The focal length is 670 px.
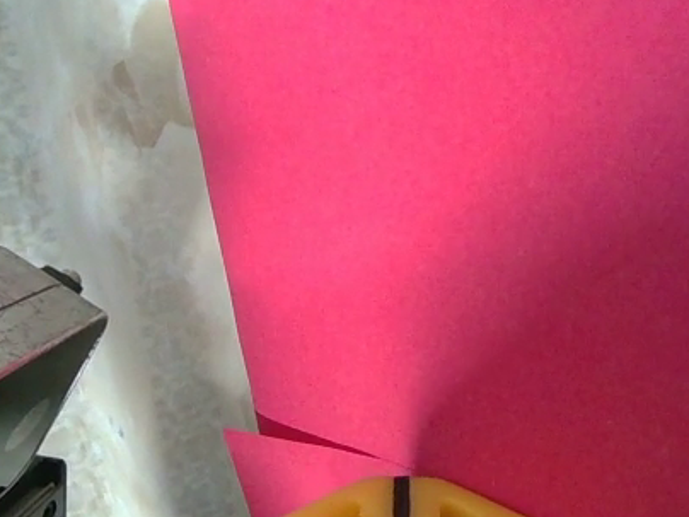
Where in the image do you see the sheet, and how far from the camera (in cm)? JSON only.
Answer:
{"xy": [572, 152], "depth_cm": 6.7}

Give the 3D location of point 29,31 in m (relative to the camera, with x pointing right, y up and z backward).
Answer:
(-0.096, 0.070, -0.213)

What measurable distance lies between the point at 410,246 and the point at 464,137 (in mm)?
18

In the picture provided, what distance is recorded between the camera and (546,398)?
76mm

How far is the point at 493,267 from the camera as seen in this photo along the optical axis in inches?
3.12

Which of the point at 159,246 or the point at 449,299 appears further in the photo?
the point at 159,246

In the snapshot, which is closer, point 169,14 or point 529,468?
point 529,468

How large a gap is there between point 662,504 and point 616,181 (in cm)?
3.3

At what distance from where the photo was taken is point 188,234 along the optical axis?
5.69 inches

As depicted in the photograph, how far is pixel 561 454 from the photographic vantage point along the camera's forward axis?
7.5cm

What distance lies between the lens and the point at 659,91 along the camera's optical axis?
0.058m

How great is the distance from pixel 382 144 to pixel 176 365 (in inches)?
3.90

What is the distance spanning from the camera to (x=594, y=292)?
0.068 metres

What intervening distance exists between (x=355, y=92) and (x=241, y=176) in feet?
0.121

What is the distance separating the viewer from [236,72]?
119mm

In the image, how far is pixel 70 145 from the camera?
0.202m

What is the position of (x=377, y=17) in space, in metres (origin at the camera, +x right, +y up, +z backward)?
(0.004, 0.032, -0.088)
